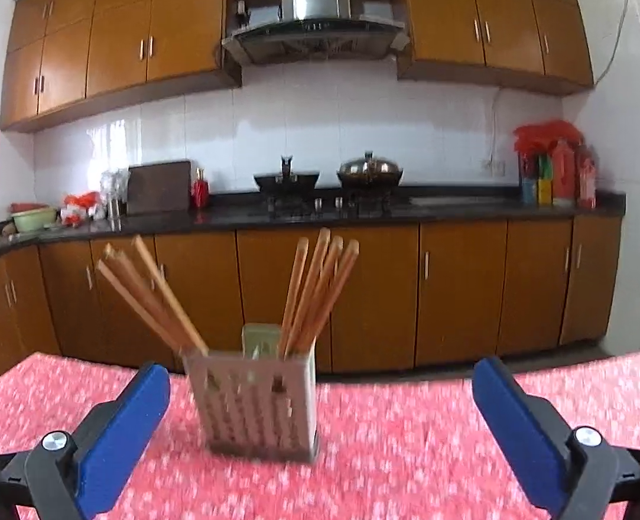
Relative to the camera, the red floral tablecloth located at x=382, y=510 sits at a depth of 29 centimetres.
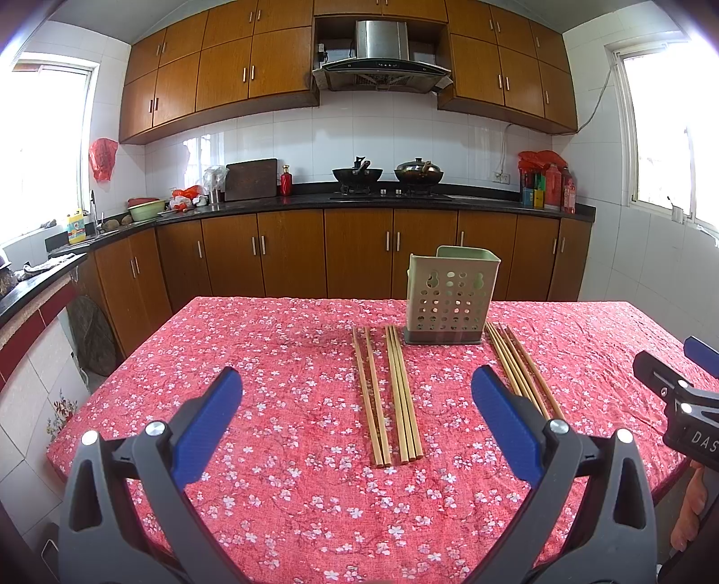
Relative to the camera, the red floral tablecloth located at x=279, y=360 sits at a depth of 38 centimetres.
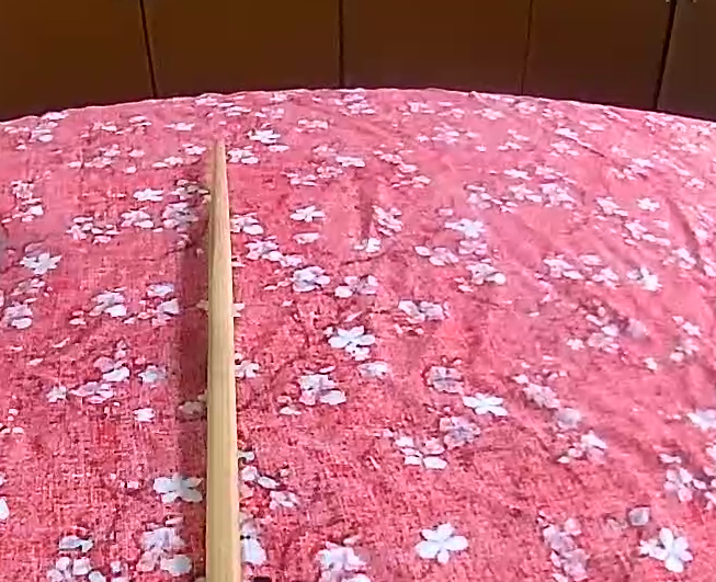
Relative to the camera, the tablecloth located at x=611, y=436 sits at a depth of 16 centimetres.
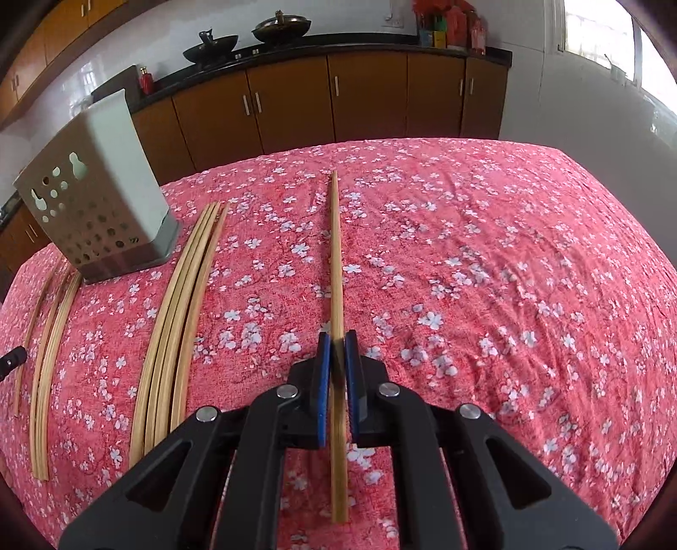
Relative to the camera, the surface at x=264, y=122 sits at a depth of 107 centimetres.
